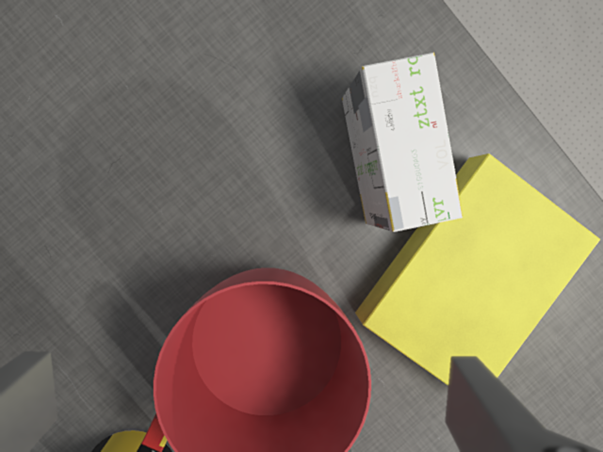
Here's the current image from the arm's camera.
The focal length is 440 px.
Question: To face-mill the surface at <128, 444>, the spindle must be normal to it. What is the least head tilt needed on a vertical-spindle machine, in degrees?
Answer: 90

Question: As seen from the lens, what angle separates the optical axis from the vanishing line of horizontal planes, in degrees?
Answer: 85

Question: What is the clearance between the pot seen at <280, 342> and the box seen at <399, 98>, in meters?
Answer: 0.051

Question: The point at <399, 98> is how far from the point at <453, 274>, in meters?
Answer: 0.121

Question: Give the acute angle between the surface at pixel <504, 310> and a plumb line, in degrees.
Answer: 90

